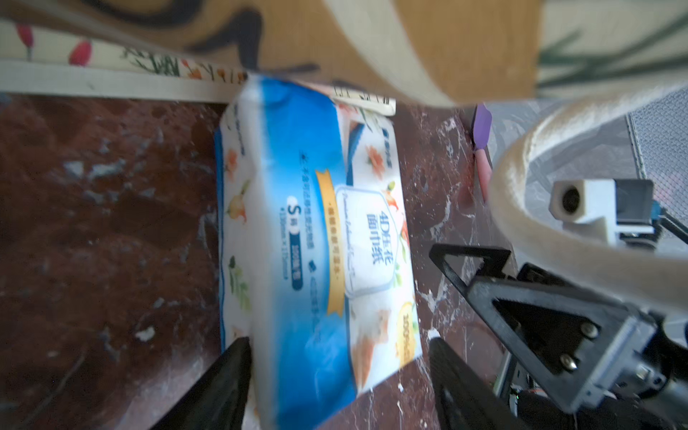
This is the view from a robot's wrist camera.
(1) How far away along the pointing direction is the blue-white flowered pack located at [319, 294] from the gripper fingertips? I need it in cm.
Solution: 0.6 cm
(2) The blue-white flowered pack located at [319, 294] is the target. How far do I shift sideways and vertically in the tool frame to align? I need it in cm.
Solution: left: 0.9 cm and up: 2.2 cm
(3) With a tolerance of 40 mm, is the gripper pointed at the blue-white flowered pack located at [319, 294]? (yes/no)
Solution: yes
